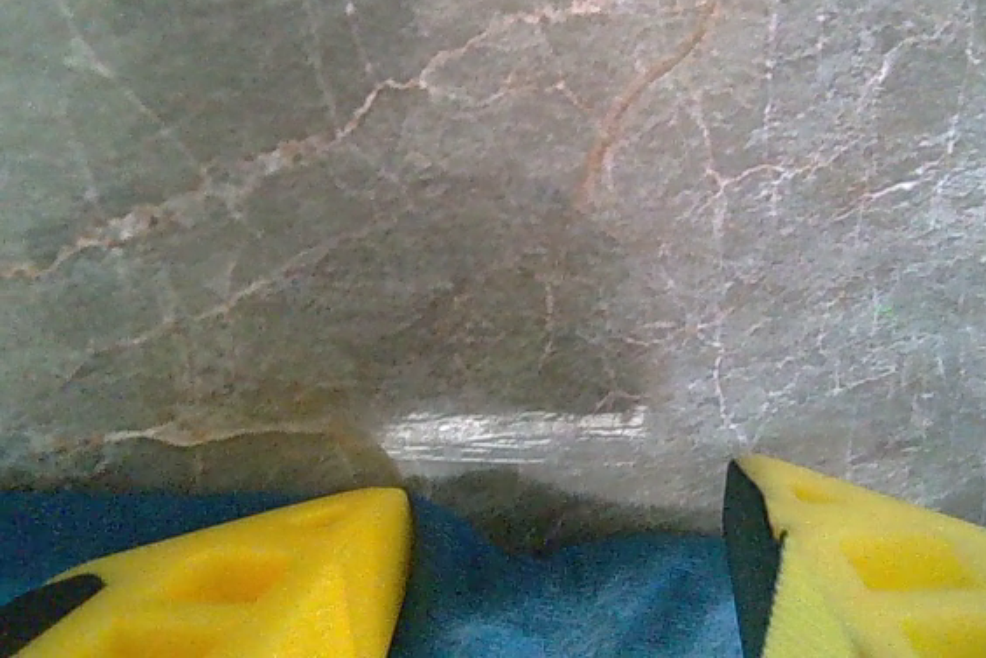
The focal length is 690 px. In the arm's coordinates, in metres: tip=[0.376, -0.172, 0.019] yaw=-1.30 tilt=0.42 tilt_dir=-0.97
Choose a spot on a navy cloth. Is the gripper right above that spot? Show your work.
Navy cloth: pixel (635, 595)
Going straight down, the gripper lands at: (541, 466)
Gap right in the image ≈ 0.010 m
Gap up in the image ≈ -0.020 m
Image right, in the arm's axes = (cos(yaw), sin(yaw)) = (cos(-1.30), sin(-1.30)) = (0.267, -0.964)
Image up, in the arm's axes = (-sin(yaw), cos(yaw)) = (0.964, 0.267)
Move = gap right × image right + gap up × image up = 0.010 × (0.267, -0.964) + (-0.020) × (0.964, 0.267) = (-0.017, -0.015) m
Target = tip + move = (0.376, -0.172) + (-0.017, -0.015) = (0.359, -0.187) m
Length of the move = √((-0.017)² + (-0.015)²) = 0.023 m
Lined up (within 0.02 m)? 0.023 ≥ 0.02, so no
